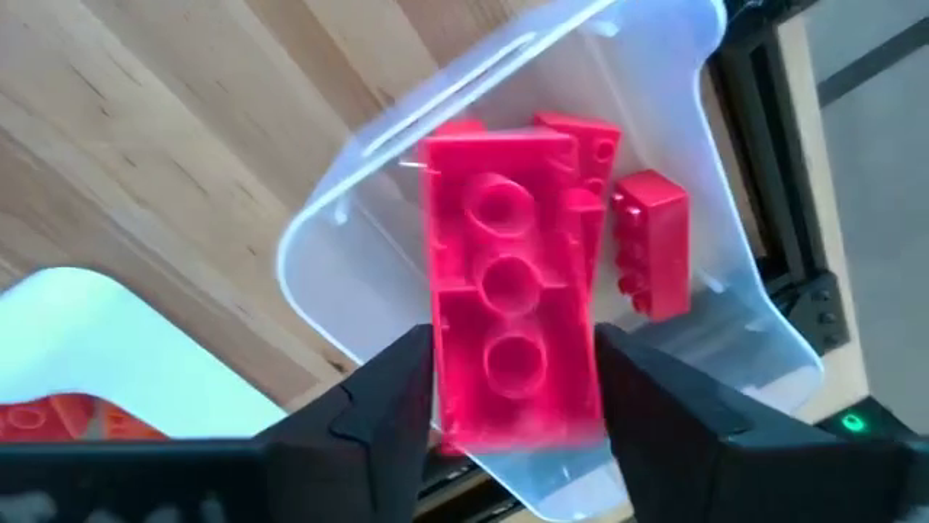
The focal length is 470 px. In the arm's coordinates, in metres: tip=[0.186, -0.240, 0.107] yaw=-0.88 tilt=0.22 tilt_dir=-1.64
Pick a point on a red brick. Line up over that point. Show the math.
Red brick: at (508, 342)
Spot straight below the gripper: (520, 343)
Gap right in the picture ≈ -0.004 m
Gap up in the picture ≈ 0.005 m
Picture right, in the arm's axes = (cos(yaw), sin(yaw)) = (cos(-0.88), sin(-0.88)) = (0.637, -0.771)
Picture up, in the arm's axes = (-sin(yaw), cos(yaw)) = (0.771, 0.637)
Move = gap right × picture right + gap up × picture up = -0.004 × (0.637, -0.771) + 0.005 × (0.771, 0.637) = (0.001, 0.006) m
Target = tip + move = (0.186, -0.240) + (0.001, 0.006) = (0.187, -0.234) m
Distance to move = √(0.001² + 0.006²) = 0.006 m
Lined up before moving (within 0.02 m)? 0.006 < 0.02, so yes
